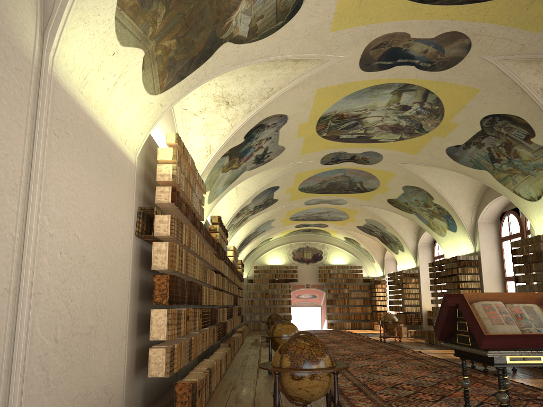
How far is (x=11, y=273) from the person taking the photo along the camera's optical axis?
4011 millimetres

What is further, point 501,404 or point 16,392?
point 501,404

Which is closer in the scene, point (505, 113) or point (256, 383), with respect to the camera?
point (256, 383)

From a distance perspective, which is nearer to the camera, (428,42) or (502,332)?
(502,332)

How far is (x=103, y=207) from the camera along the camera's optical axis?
6066mm

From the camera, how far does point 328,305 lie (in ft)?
120

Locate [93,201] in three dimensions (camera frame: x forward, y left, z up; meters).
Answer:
(5.71, 2.16, 0.14)

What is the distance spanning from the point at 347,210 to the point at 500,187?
1243 centimetres

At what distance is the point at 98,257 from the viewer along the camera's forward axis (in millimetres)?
5867

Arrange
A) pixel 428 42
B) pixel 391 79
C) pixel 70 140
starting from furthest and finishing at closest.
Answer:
1. pixel 391 79
2. pixel 428 42
3. pixel 70 140

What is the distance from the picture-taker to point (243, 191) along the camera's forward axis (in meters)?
19.3

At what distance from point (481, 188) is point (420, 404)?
42.4 ft

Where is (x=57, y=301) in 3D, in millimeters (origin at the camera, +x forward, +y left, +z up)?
(4706, 2142, -885)

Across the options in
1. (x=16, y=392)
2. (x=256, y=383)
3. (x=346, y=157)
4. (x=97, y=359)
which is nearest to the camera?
(x=16, y=392)

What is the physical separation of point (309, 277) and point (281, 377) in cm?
3106

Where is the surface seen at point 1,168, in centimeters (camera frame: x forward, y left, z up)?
(387, 222, 37)

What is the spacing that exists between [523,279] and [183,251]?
37.2 ft

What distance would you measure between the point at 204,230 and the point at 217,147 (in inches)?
84.5

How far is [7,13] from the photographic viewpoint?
156 inches

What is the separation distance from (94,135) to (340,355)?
13.5 metres

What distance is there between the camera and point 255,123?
40.4ft

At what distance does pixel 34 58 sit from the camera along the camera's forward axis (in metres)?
4.40

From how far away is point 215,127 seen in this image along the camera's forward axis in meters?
11.8
